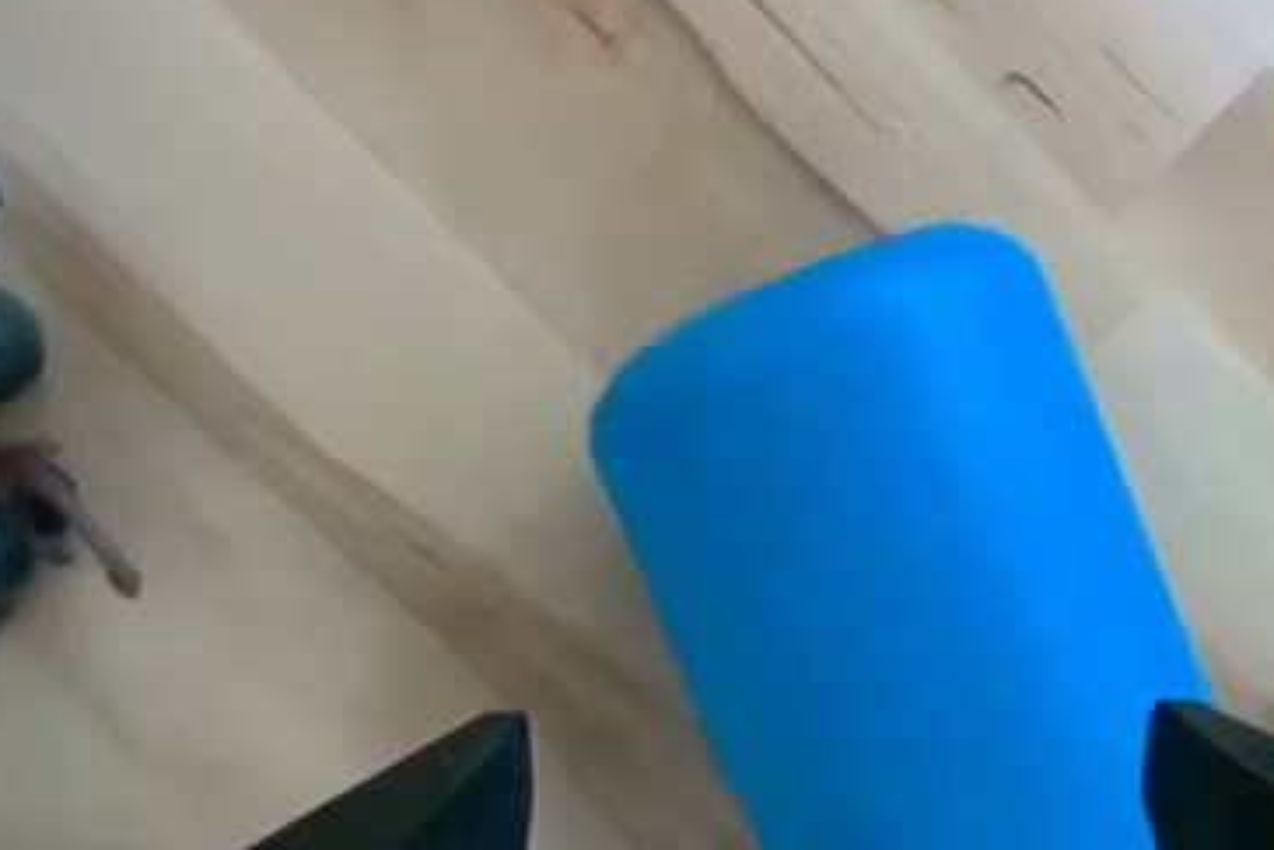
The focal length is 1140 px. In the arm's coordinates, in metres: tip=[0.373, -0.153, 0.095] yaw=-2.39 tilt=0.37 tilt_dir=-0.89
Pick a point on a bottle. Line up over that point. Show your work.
Bottle: at (922, 694)
Going straight down, the gripper lands at: (829, 717)
Error right in the picture ≈ 0.012 m
Error up in the picture ≈ 0.004 m
Picture right, in the arm's axes = (cos(yaw), sin(yaw)) = (cos(-2.39), sin(-2.39)) = (-0.731, -0.683)
Picture up, in the arm's axes = (-sin(yaw), cos(yaw)) = (0.683, -0.731)
Move = error right × picture right + error up × picture up = 0.012 × (-0.731, -0.683) + 0.004 × (0.683, -0.731) = (-0.006, -0.011) m
New position = tip + move = (0.373, -0.153) + (-0.006, -0.011) = (0.367, -0.164) m
Length of the move = √((-0.006)² + (-0.011)²) = 0.013 m
Lined up to begin with (within 0.02 m)? 0.013 < 0.02, so yes
